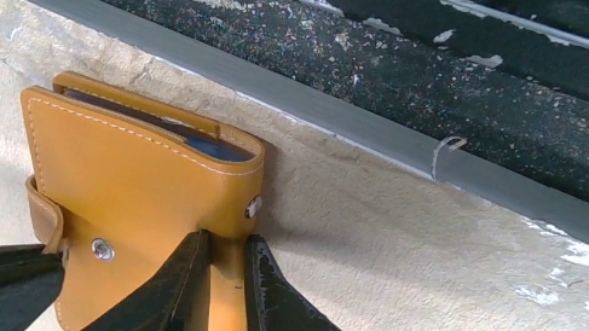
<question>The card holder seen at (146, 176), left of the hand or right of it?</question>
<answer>Left.</answer>
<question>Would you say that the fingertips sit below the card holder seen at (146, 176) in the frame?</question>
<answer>Yes.</answer>
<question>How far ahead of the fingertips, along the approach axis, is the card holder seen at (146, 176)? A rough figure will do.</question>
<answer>1 centimeter.</answer>
